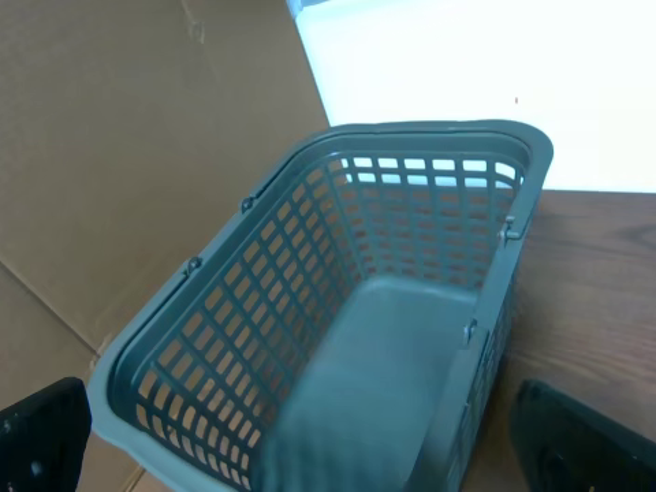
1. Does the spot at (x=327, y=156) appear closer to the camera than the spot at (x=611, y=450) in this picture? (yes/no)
No.
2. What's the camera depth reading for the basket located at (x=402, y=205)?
59.4 centimetres.
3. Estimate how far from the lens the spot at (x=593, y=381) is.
52.6 centimetres.
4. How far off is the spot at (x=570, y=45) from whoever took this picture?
63.0 centimetres.
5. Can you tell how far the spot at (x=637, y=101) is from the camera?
64.1 centimetres.
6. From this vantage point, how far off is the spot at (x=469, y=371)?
27.9 centimetres.
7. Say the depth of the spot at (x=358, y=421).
55.5 centimetres.
